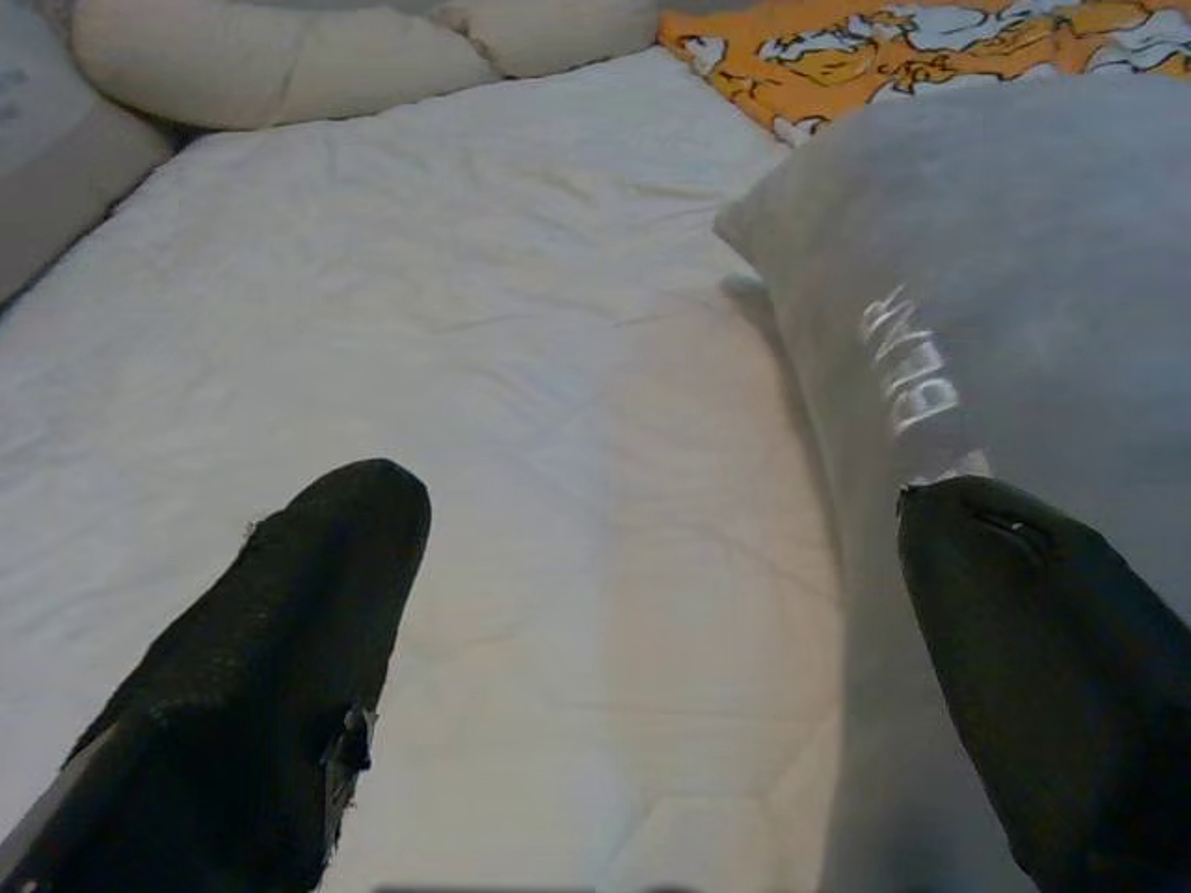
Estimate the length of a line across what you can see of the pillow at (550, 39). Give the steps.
Physical size: about 25.6 cm
Edge pixels: (469, 39), (654, 39)
Size in pixels = 654 - 469 = 185 px
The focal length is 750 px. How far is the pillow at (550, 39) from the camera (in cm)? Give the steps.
Depth = focal length * physical size / size in pixels = 750 * 25.6 / 185 = 103.8 cm
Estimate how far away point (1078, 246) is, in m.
0.231
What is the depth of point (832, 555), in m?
0.329
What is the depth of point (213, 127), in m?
1.008
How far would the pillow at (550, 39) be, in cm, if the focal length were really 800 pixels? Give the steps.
Depth = focal length * physical size / size in pixels = 800 * 25.6 / 185 = 110.7 cm
